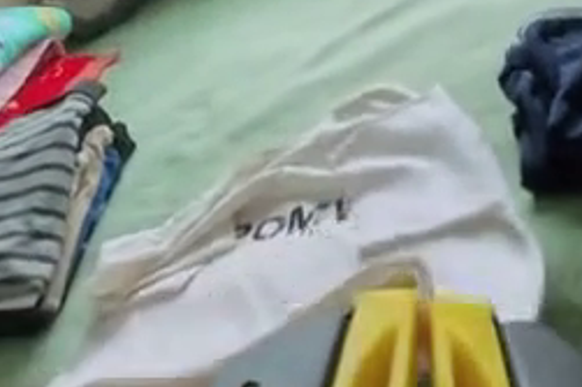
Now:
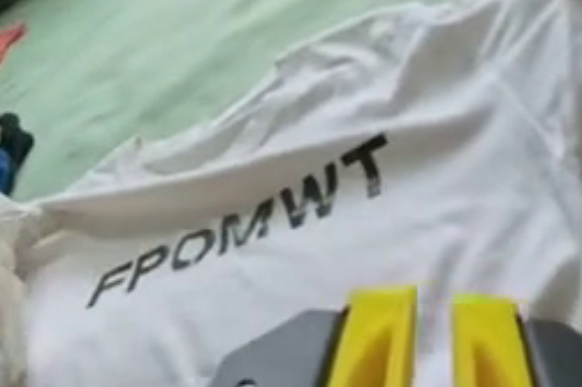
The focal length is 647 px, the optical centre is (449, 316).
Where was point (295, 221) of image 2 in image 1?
[334, 215]
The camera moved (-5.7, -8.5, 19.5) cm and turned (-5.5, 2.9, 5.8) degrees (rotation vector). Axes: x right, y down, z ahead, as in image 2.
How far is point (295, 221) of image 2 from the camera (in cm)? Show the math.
Match in image 1: (334, 215)
Lens distortion: small
With the camera's turn undone = (334, 215) rotated by (5.5, -2.9, -5.8) degrees = (284, 163)
Shift in y = 163 - 221 = -58 px
Pixels from centre = 163 - 316 = -153 px
Depth = (focal length * move down - pixels from centre * move ahead) / shift = (647 * (-8.5) - (-153) * 19.5) / (-58) = (-5499.5 - (-2983.5)) / (-58) = -2516 / (-58) = 43.4 cm
